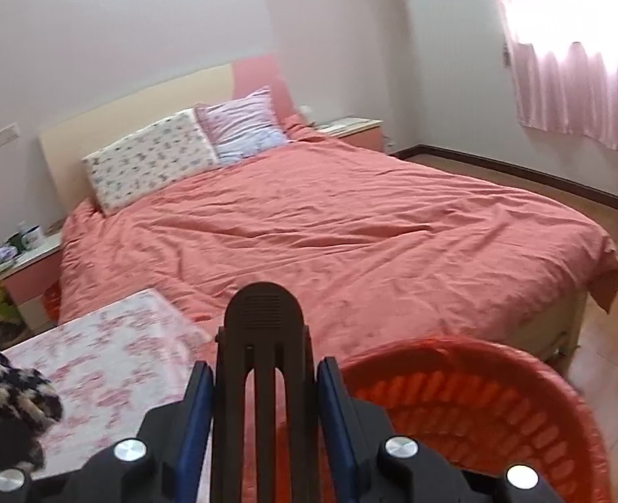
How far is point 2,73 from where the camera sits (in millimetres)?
1668

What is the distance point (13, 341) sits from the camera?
1912 millimetres

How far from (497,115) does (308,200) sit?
1756 millimetres

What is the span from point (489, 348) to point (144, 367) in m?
0.348

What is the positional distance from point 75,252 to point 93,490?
5.768 feet

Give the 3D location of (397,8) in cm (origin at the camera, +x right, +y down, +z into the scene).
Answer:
(72.7, -188.4, 271.9)

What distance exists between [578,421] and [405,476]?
27.4cm

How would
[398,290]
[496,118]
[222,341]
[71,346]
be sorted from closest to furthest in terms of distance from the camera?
1. [222,341]
2. [71,346]
3. [398,290]
4. [496,118]

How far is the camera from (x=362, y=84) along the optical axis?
9.270 feet

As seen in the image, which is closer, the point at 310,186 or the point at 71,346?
the point at 71,346

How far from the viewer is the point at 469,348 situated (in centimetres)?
34.1

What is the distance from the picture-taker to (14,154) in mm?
1851

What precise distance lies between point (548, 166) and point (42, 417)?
2743 mm

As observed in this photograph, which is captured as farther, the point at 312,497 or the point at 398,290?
the point at 398,290

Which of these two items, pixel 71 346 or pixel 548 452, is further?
pixel 71 346

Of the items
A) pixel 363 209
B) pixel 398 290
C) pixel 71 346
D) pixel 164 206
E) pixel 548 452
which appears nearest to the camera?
pixel 548 452

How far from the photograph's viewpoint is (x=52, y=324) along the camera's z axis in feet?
6.152

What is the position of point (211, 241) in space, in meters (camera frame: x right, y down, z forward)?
(-0.333, -0.037, 1.370)

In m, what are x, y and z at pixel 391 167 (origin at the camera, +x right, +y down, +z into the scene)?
(0.334, -0.337, 1.596)

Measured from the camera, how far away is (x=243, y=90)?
232.1cm

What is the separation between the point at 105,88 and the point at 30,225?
0.925m

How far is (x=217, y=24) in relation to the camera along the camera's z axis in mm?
2201

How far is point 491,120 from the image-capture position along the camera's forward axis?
98.40 inches
